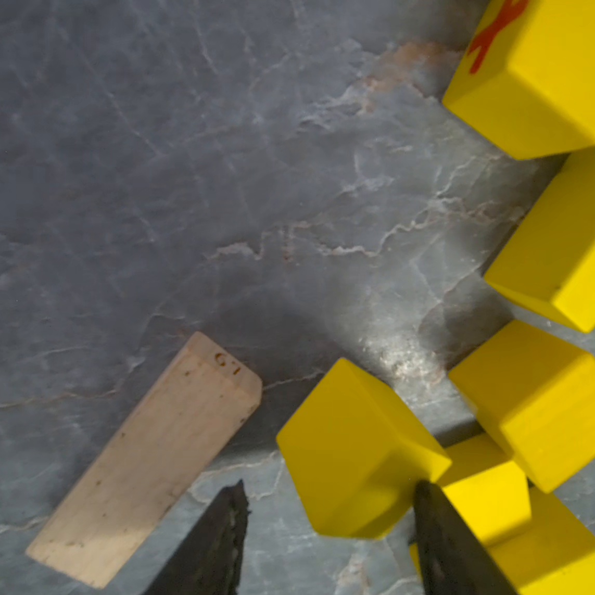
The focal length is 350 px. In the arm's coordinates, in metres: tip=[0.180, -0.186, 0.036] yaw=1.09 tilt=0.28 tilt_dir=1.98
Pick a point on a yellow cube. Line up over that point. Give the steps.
Yellow cube: at (357, 453)
Where the gripper would land: (320, 506)
Offset right in the image ≈ 0.007 m
Offset up in the image ≈ 0.021 m
Image right, in the arm's axes = (cos(yaw), sin(yaw)) = (cos(1.09), sin(1.09)) = (0.462, 0.887)
Image up, in the arm's axes = (-sin(yaw), cos(yaw)) = (-0.887, 0.462)
Move = offset right × image right + offset up × image up = 0.007 × (0.462, 0.887) + 0.021 × (-0.887, 0.462) = (-0.015, 0.016) m
Target = tip + move = (0.180, -0.186) + (-0.015, 0.016) = (0.165, -0.170) m
Length of the move = √((-0.015)² + 0.016²) = 0.022 m
Lined up already (within 0.02 m)? 0.022 ≥ 0.02, so no
